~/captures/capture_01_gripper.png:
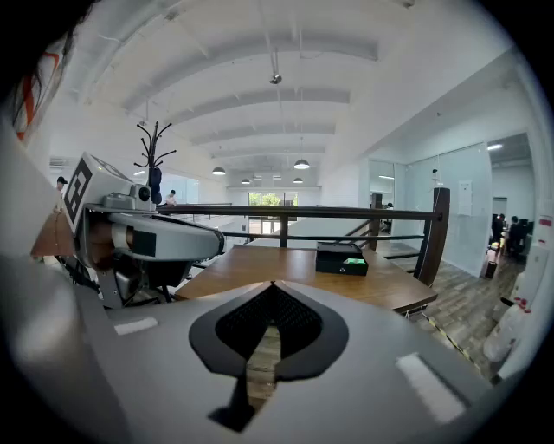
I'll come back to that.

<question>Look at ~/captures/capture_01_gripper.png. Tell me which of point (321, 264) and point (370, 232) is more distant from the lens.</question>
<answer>Point (370, 232), by depth.</answer>
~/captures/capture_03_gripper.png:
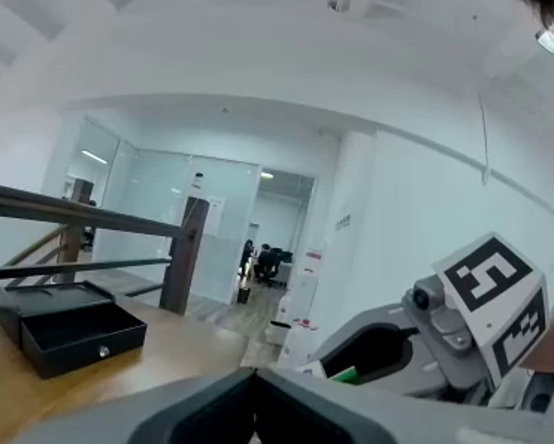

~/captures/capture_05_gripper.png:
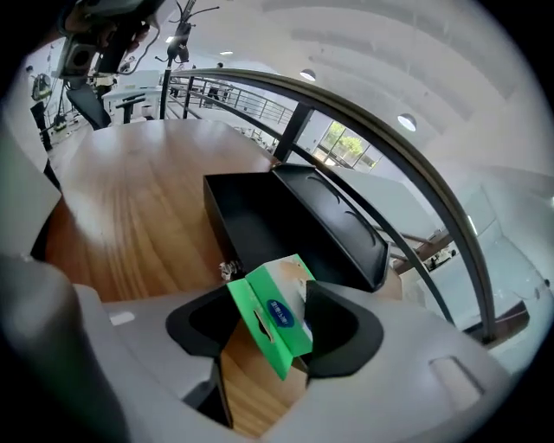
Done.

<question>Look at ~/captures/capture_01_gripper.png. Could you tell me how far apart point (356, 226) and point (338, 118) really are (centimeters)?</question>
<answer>The distance is about 318cm.</answer>
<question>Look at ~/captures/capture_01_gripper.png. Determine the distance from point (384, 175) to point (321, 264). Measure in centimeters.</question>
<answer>About 427cm, straight-line.</answer>
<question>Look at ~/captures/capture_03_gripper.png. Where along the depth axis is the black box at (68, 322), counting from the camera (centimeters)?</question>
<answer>Around 32cm.</answer>
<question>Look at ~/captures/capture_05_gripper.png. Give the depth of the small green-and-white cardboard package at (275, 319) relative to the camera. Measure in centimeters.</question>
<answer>Approximately 8cm.</answer>
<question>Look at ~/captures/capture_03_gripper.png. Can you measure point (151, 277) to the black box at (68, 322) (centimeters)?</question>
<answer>332cm or so.</answer>
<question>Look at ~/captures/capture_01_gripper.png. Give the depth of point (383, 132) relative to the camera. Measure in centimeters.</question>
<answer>Estimated at 149cm.</answer>
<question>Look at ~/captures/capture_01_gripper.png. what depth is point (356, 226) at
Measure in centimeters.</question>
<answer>It's 234cm away.</answer>
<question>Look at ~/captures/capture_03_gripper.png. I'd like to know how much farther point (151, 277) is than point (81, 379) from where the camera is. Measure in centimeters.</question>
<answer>294cm, approximately.</answer>
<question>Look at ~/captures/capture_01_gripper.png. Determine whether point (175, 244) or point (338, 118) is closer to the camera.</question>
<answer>It looks like point (175, 244) is nearer.</answer>
